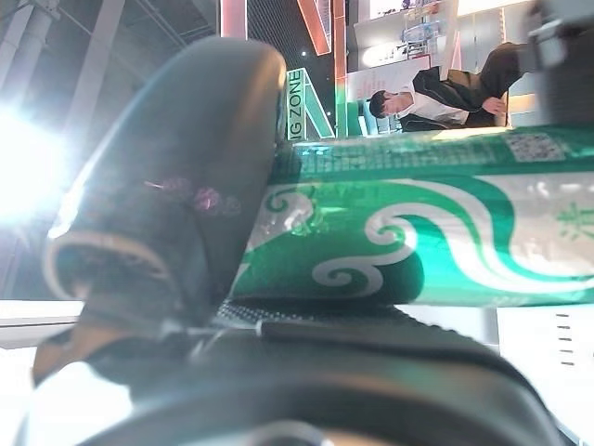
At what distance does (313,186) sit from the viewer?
0.066 m

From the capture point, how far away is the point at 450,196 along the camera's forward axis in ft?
0.215

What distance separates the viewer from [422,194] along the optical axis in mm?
66

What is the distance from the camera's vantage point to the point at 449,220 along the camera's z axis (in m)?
0.065

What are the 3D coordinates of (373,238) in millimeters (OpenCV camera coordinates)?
(23, 4, 65)

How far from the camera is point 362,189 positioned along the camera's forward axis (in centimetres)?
6.6

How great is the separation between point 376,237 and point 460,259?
0.069 feet

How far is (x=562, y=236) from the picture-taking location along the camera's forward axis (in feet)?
0.206

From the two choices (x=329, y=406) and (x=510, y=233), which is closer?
(x=329, y=406)

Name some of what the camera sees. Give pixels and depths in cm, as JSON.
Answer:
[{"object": "can", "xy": [418, 232], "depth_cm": 6.5}]

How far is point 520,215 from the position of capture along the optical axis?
0.064m

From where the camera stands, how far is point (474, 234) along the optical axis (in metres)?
0.065

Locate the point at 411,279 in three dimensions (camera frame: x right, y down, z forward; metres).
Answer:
(0.033, 0.014, 0.068)

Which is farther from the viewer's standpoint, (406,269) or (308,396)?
(406,269)

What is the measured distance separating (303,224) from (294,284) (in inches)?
0.62

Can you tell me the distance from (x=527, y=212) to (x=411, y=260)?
0.028 metres

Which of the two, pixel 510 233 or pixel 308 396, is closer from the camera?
pixel 308 396
